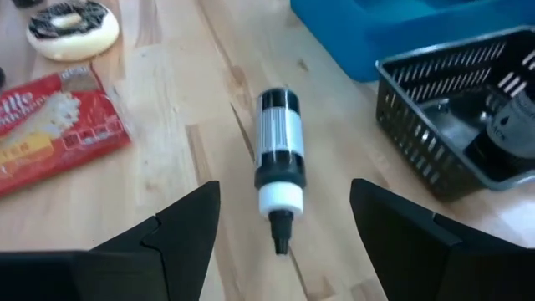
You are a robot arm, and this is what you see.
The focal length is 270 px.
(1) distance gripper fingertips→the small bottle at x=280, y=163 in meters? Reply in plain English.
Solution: 0.060 meters away.
